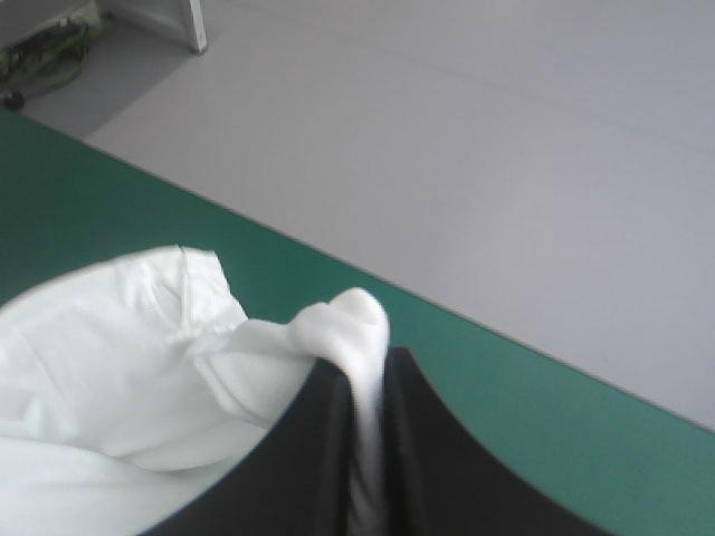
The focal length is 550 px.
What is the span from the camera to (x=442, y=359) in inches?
21.85

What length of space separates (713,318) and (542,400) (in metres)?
0.501

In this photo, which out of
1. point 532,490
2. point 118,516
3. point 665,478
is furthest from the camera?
point 665,478

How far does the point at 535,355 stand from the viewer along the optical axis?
56.1 cm

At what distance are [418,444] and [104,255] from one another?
586 mm

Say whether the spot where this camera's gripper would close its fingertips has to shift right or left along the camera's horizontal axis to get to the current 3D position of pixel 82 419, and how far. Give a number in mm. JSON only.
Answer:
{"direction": "left", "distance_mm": 98}

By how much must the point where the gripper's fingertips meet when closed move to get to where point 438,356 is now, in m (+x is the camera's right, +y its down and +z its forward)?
(0.081, 0.084, 0.434)

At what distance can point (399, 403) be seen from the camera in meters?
0.093

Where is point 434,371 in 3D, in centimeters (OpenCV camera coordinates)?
(7.7, 12.8, 54.6)

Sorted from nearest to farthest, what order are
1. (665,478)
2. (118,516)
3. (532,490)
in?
(532,490) < (118,516) < (665,478)

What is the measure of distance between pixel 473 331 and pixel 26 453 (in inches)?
17.77

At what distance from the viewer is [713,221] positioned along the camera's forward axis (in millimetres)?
995

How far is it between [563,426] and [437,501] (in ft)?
1.658

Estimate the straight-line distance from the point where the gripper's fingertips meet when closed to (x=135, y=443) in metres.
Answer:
0.110

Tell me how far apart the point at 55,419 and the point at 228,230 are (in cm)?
44.9

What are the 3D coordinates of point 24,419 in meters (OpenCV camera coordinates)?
(-0.115, 0.062, 0.193)

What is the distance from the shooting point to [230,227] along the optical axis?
25.15 inches

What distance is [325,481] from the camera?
7.1cm

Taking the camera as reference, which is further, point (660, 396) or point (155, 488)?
point (660, 396)

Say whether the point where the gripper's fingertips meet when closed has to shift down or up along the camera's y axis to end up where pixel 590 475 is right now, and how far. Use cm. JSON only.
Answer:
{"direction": "down", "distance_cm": 17.3}

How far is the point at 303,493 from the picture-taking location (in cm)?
6.8

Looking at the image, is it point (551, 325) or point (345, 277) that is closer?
point (345, 277)

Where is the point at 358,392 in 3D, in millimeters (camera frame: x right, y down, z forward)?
(0, 28, 104)

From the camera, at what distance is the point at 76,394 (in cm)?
19.7

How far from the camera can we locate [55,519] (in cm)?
18.7

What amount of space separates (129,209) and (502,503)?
0.639 m

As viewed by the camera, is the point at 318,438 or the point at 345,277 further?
the point at 345,277
